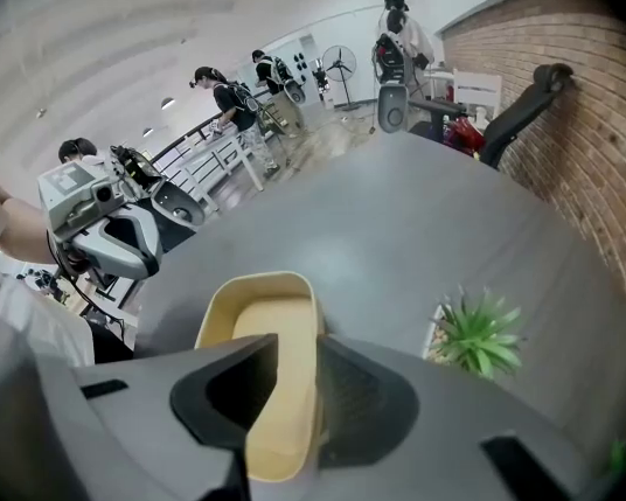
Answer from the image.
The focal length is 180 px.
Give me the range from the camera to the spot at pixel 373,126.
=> Approx. 2.43 m.
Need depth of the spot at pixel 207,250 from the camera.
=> Approx. 0.34 m.
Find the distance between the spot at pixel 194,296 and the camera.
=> Approx. 0.27 m.
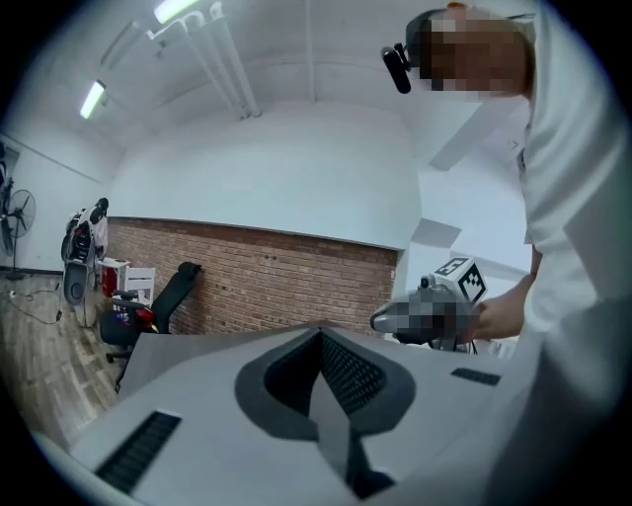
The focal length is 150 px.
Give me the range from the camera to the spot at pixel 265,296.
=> Approx. 1.23 m.
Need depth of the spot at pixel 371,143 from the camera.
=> Approx. 1.19 m.
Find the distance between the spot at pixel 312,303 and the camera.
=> Approx. 1.21 m.
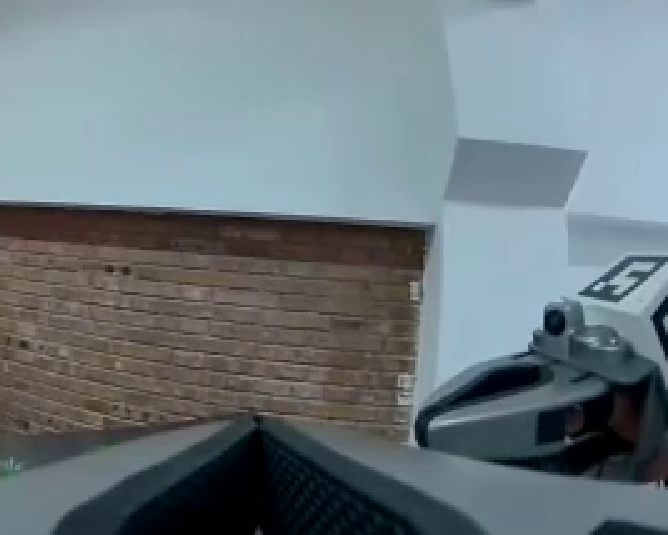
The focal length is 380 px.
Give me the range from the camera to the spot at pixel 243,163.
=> Approx. 1.16 m.
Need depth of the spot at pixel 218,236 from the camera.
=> Approx. 1.28 m.
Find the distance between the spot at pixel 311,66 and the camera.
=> Approx. 1.19 m.
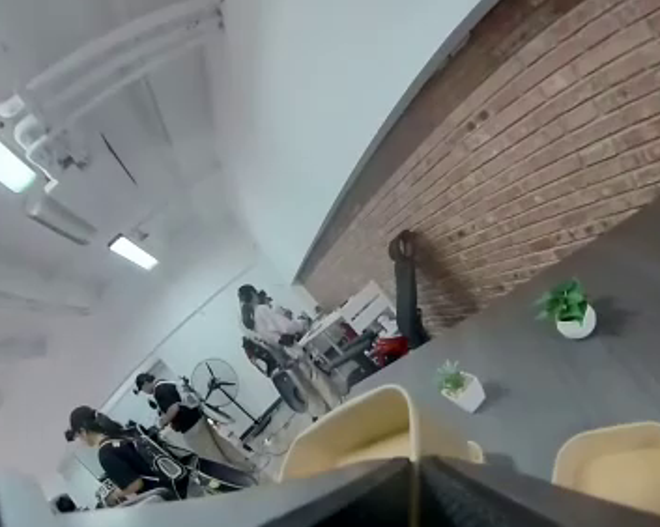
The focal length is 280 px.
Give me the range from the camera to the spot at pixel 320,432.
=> Approx. 0.19 m.
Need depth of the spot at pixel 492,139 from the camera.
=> Approx. 0.88 m.
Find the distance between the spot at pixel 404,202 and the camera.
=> Approx. 1.51 m.
